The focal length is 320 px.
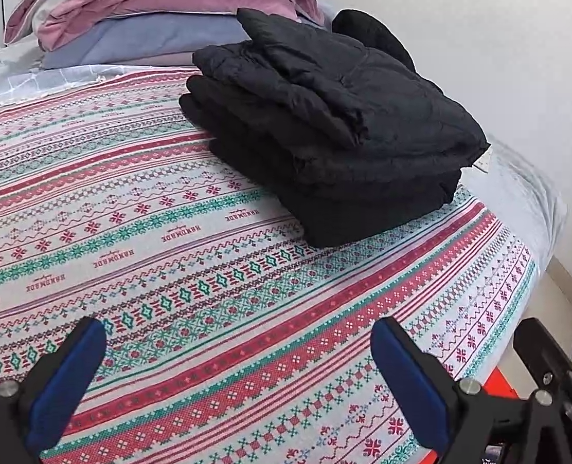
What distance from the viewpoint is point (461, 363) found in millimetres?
269

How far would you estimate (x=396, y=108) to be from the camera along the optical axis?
0.837 feet

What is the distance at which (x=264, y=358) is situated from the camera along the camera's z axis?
0.235m

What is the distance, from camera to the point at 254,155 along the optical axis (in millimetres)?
338

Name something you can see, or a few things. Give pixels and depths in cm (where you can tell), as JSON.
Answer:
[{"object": "black quilted jacket", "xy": [332, 124], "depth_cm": 24.4}, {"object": "patterned bedspread", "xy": [95, 237]}]

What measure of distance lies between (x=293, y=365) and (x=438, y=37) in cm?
160.0

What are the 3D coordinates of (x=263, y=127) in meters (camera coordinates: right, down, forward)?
(-0.020, -0.102, 0.296)

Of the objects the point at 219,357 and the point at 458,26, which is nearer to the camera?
the point at 219,357

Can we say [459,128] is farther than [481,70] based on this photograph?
No

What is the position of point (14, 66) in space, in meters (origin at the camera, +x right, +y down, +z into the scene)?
(-0.620, -0.405, 0.461)

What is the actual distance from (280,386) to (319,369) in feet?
0.119

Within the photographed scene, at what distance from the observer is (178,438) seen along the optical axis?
6.86 inches

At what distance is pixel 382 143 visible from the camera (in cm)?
25.1

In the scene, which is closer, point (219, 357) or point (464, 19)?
point (219, 357)

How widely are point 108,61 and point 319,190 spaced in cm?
61.6

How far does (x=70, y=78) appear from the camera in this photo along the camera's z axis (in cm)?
49.2

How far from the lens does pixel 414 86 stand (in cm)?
28.9

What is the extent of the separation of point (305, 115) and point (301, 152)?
0.033 m
